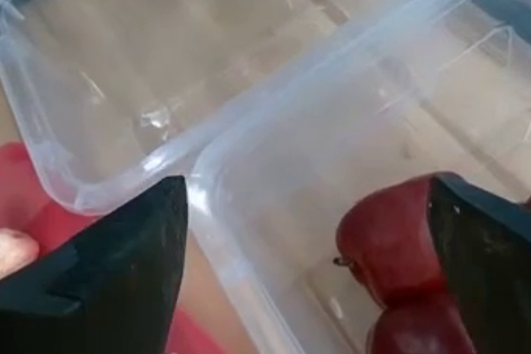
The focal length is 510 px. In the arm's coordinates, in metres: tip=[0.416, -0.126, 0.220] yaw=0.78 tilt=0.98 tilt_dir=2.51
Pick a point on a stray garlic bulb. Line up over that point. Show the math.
Stray garlic bulb: pixel (3, 250)
Going straight down, the gripper lands at: (372, 340)
Offset right in the picture ≈ -0.241 m
Offset up in the picture ≈ 0.066 m
Picture right, in the arm's axes = (cos(yaw), sin(yaw)) = (cos(0.78), sin(0.78)) = (0.711, 0.703)
Picture up, in the arm's axes = (-sin(yaw), cos(yaw)) = (-0.703, 0.711)
Move = offset right * picture right + offset up * picture up = -0.241 * (0.711, 0.703) + 0.066 * (-0.703, 0.711) = (-0.218, -0.122) m
New position = tip + move = (0.416, -0.126) + (-0.218, -0.122) = (0.198, -0.248) m
Length of the move = sqrt((-0.218)^2 + (-0.122)^2) = 0.250 m
Lined up already (within 0.02 m)? 0.250 >= 0.02, so no
